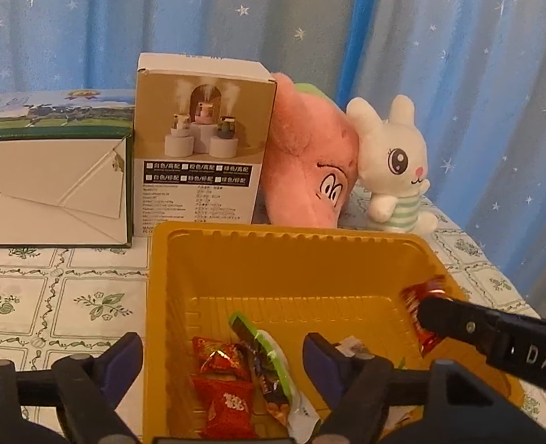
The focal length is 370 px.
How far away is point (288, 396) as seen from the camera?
0.229 m

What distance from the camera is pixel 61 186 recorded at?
0.306m

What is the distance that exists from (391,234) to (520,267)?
0.856 metres

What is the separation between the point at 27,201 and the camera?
0.986 ft

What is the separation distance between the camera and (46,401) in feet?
0.238

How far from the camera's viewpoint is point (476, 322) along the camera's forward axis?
5.87 inches

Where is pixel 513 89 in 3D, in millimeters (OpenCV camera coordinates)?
(527, -291, 625)

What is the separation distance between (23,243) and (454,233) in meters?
0.611

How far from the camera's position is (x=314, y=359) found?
0.125 m

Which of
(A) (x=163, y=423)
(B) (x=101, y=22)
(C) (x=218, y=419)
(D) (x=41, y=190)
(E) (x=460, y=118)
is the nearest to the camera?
(A) (x=163, y=423)

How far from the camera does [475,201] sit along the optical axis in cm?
77.8

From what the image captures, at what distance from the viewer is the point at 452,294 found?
307 mm

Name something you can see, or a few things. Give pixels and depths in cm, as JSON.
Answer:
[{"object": "pink plush", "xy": [307, 161], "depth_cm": 41.0}, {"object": "yellow tray", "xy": [282, 259], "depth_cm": 33.4}, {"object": "white rabbit plush", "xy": [395, 171], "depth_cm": 40.4}, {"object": "green-and-white carton", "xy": [13, 185], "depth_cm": 28.8}, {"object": "green-and-white packet", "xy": [268, 362], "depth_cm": 24.6}, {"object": "humidifier box", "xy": [201, 151], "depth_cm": 35.4}]

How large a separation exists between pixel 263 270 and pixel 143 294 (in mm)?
113

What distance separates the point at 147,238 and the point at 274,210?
14.5 centimetres

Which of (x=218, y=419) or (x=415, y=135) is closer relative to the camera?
(x=218, y=419)

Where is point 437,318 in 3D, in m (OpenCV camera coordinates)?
(0.088, 0.048, 0.174)

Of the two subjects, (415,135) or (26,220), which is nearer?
(26,220)
